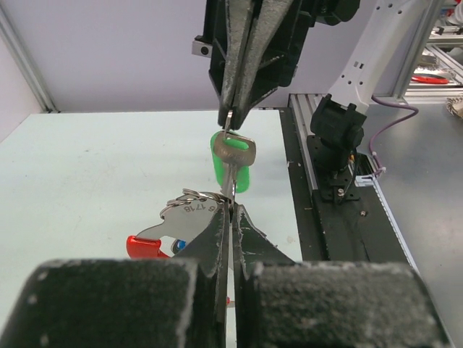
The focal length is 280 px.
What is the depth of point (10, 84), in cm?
73.0
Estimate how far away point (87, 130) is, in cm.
72.5
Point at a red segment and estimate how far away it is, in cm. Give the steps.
Pixel: (139, 248)
Opposite edges: (126, 247), (160, 246)
Size in pixels = √((160 - 126)² + (247 - 246)²) = 34 px
Physical size ≈ 2.1 cm
Depth = focal length × physical size / size in pixels = 280 × 2.1 / 34 = 17.3 cm
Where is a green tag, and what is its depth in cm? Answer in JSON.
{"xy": [243, 173], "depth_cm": 14.8}
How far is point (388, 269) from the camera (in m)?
0.034
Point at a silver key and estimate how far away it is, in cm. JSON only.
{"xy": [234, 157], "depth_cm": 14.0}
